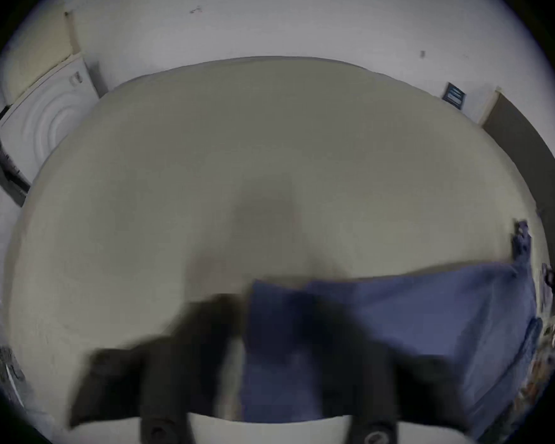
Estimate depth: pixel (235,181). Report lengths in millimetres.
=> 143 millimetres
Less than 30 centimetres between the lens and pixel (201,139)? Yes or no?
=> Yes
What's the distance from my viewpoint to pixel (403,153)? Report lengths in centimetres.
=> 17.7 centimetres
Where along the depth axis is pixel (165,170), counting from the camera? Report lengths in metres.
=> 0.148 metres
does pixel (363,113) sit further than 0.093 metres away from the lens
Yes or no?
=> Yes
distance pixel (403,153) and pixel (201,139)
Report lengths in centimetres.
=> 23.7 centimetres
